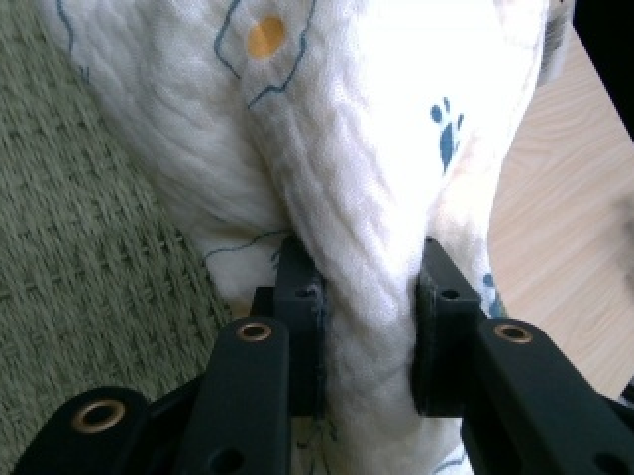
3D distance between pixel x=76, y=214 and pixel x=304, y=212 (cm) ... 17.4
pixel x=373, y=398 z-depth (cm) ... 8.4
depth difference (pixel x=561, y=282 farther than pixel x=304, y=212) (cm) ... 32.9
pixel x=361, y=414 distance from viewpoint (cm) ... 8.6
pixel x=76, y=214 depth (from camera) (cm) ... 21.3
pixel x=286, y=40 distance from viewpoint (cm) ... 7.8
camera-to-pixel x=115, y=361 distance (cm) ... 20.4
